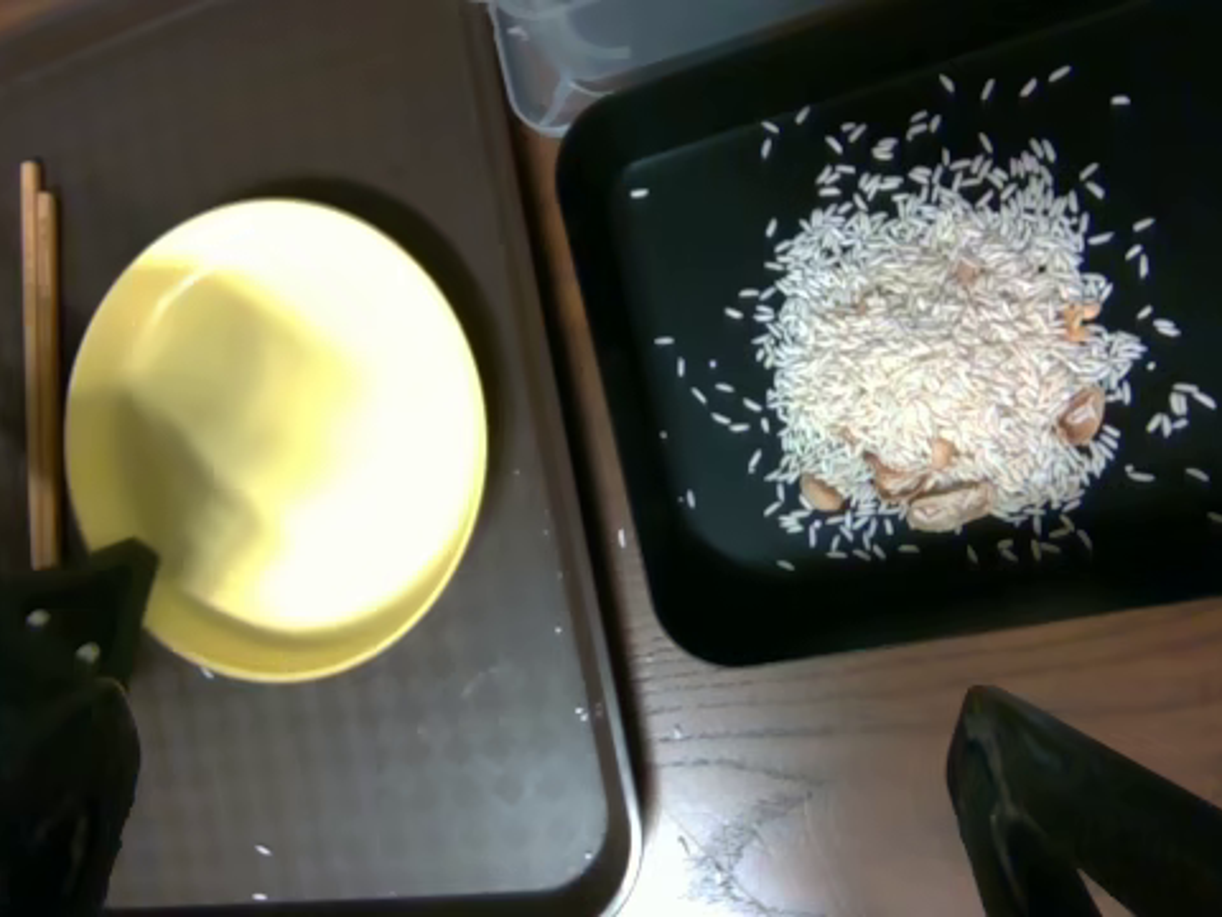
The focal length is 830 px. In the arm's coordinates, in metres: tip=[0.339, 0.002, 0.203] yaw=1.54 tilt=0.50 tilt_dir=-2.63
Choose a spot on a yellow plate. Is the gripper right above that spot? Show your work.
Yellow plate: at (276, 424)
Spot straight below the gripper: (693, 549)
Error right in the picture ≈ -0.170 m
Error up in the picture ≈ 0.046 m
Picture right, in the arm's axes = (cos(yaw), sin(yaw)) = (cos(1.54), sin(1.54)) = (0.031, 1.000)
Picture up, in the arm's axes = (-sin(yaw), cos(yaw)) = (-1.000, 0.031)
Move = error right · picture right + error up · picture up = -0.170 · (0.031, 1.000) + 0.046 · (-1.000, 0.031) = (-0.051, -0.169) m
New position = tip + move = (0.339, 0.002) + (-0.051, -0.169) = (0.288, -0.167) m
Length of the move = √((-0.051)² + (-0.169)²) = 0.177 m
Lined up (within 0.02 m)? 0.177 ≥ 0.02, so no
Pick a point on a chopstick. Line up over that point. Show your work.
Chopstick: at (39, 205)
Spot straight below the gripper: (693, 549)
Error right in the picture ≈ -0.288 m
Error up in the picture ≈ 0.144 m
Picture right, in the arm's axes = (cos(yaw), sin(yaw)) = (cos(1.54), sin(1.54)) = (0.031, 1.000)
Picture up, in the arm's axes = (-sin(yaw), cos(yaw)) = (-1.000, 0.031)
Move = error right · picture right + error up · picture up = -0.288 · (0.031, 1.000) + 0.144 · (-1.000, 0.031) = (-0.153, -0.284) m
New position = tip + move = (0.339, 0.002) + (-0.153, -0.284) = (0.186, -0.282) m
Length of the move = √((-0.153)² + (-0.284)²) = 0.323 m
Lined up to begin with (within 0.02 m)? 0.323 ≥ 0.02, so no
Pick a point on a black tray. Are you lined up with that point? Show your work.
Black tray: at (1220, 161)
Spot straight below the gripper: (693, 549)
Error right in the picture ≈ 0.158 m
Error up in the picture ≈ 0.124 m
Picture right, in the arm's axes = (cos(yaw), sin(yaw)) = (cos(1.54), sin(1.54)) = (0.031, 1.000)
Picture up, in the arm's axes = (-sin(yaw), cos(yaw)) = (-1.000, 0.031)
Move = error right · picture right + error up · picture up = 0.158 · (0.031, 1.000) + 0.124 · (-1.000, 0.031) = (-0.119, 0.162) m
New position = tip + move = (0.339, 0.002) + (-0.119, 0.162) = (0.220, 0.164) m
Length of the move = √((-0.119)² + 0.162²) = 0.201 m
Lined up (within 0.02 m)? 0.201 ≥ 0.02, so no
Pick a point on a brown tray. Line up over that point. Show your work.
Brown tray: at (418, 778)
Spot straight below the gripper: (693, 549)
Error right in the picture ≈ -0.108 m
Error up in the picture ≈ -0.096 m
Picture right, in the arm's axes = (cos(yaw), sin(yaw)) = (cos(1.54), sin(1.54)) = (0.031, 1.000)
Picture up, in the arm's axes = (-sin(yaw), cos(yaw)) = (-1.000, 0.031)
Move = error right · picture right + error up · picture up = -0.108 · (0.031, 1.000) + (-0.096) · (-1.000, 0.031) = (0.093, -0.111) m
New position = tip + move = (0.339, 0.002) + (0.093, -0.111) = (0.432, -0.109) m
Length of the move = √(0.093² + (-0.111)²) = 0.145 m
Lined up to begin with (within 0.02 m)? 0.145 ≥ 0.02, so no
